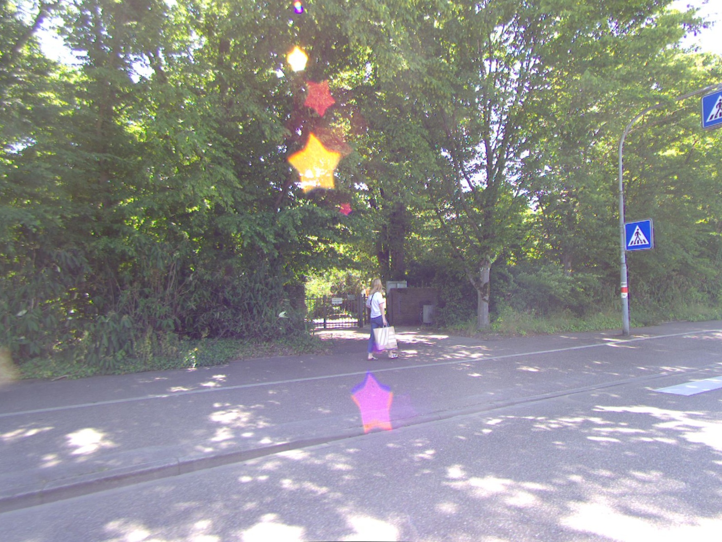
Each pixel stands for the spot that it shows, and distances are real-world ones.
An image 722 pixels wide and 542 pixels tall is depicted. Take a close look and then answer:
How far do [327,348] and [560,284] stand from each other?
27.7 feet

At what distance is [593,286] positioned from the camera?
1655cm

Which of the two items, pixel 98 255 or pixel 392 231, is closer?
pixel 98 255

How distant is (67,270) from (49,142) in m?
2.63

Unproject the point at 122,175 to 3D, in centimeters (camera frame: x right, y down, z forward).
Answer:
(-514, -197, 958)

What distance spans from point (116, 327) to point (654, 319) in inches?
653

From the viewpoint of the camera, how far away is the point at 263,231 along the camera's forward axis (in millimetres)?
8796

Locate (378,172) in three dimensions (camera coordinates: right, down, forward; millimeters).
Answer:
(415, -2222, 10454)

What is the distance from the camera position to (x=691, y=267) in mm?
20443

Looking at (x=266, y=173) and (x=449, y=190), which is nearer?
(x=266, y=173)

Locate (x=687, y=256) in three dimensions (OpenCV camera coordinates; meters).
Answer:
(15.11, -0.65, 20.60)

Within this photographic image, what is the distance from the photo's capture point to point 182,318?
10.8 metres

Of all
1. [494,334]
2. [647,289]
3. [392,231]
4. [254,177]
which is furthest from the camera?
[392,231]

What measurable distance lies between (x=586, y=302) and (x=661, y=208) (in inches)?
282

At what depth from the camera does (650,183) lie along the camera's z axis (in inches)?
690

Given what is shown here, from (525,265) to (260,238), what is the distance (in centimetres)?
1159

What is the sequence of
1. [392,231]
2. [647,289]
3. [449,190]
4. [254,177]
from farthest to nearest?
[392,231] > [647,289] > [449,190] > [254,177]

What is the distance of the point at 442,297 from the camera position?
15.2 m

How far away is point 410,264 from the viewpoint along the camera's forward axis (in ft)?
69.0

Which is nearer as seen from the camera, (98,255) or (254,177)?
(98,255)

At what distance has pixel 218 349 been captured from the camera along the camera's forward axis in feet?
28.0

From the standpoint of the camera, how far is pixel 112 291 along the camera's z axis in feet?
32.2

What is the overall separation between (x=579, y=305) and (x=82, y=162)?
1481cm
